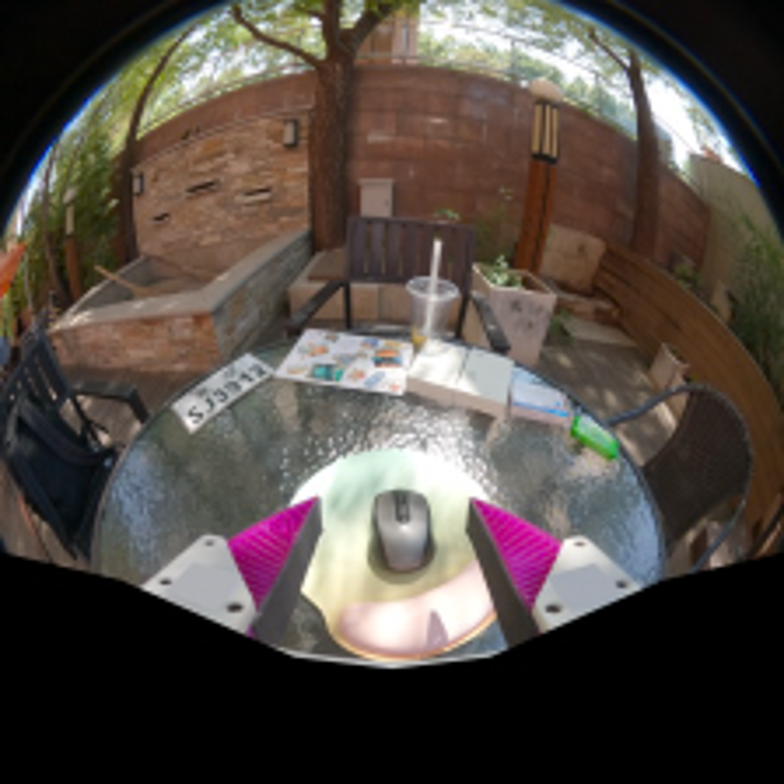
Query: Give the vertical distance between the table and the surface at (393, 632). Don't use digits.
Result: two centimetres
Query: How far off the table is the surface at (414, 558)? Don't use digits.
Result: three centimetres
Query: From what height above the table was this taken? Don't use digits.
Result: thirty centimetres
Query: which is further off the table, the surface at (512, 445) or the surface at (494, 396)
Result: the surface at (494, 396)
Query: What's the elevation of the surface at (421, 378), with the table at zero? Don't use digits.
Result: three centimetres
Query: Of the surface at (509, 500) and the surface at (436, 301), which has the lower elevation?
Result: the surface at (509, 500)
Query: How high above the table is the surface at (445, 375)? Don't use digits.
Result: three centimetres
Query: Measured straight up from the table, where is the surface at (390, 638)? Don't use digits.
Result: two centimetres
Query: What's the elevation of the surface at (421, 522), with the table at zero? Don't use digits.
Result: four centimetres
